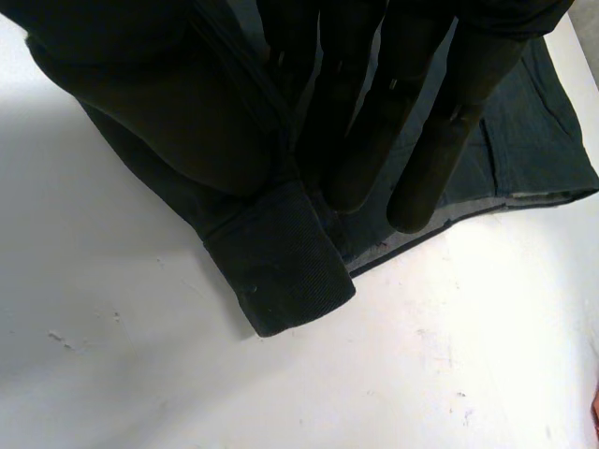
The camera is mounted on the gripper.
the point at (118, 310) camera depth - 11.8 cm
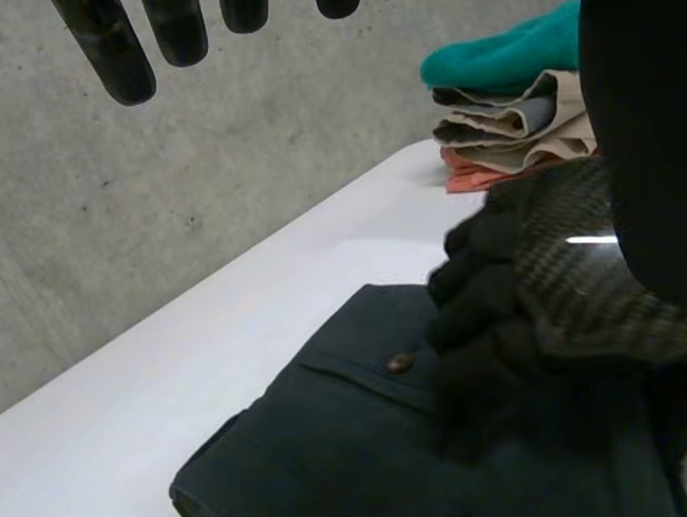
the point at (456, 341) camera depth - 23.6 cm
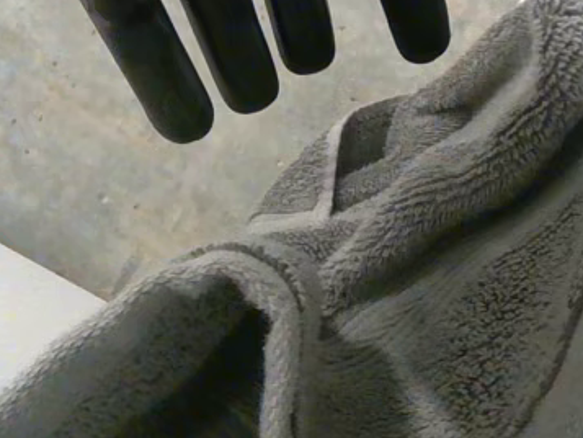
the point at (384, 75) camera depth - 44.4 cm
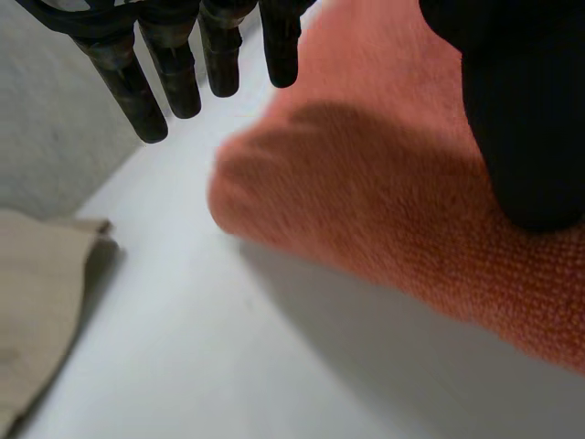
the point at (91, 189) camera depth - 60.9 cm
